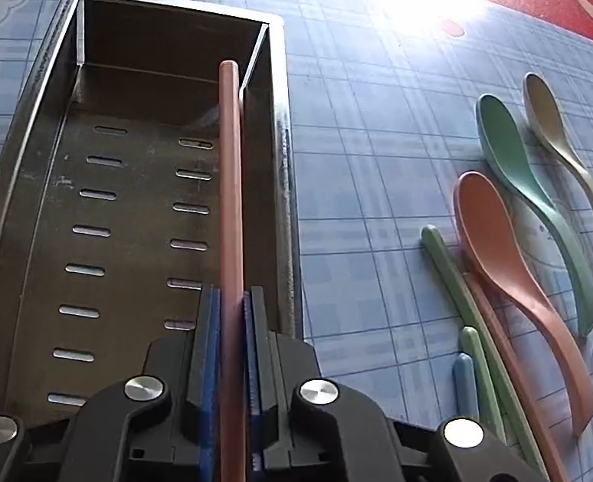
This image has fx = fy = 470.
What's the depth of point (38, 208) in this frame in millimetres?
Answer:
157 mm.
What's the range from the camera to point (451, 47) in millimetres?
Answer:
305 mm.
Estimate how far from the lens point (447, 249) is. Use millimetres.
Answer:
211 mm.
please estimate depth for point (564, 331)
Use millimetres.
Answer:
199 mm.
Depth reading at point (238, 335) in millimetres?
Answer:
115 mm.
